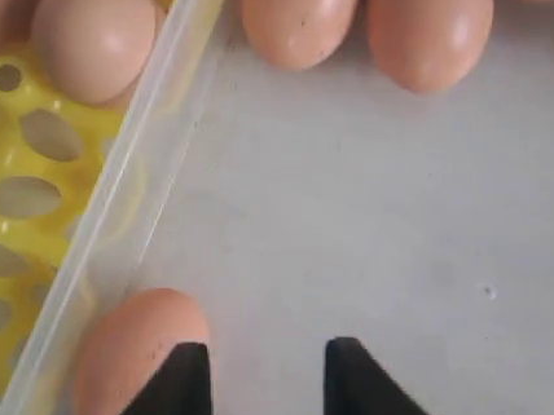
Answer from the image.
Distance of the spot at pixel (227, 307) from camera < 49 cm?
yep
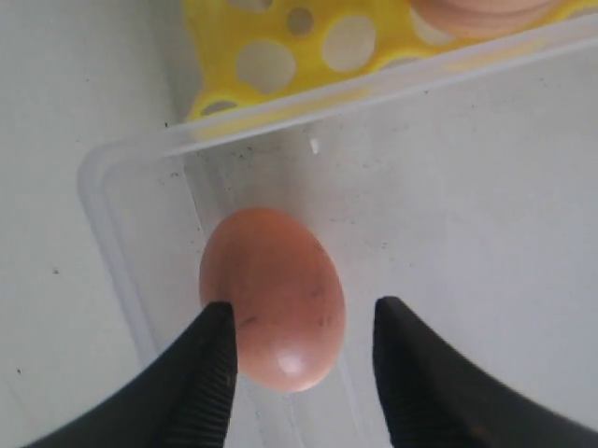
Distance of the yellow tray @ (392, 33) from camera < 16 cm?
yep
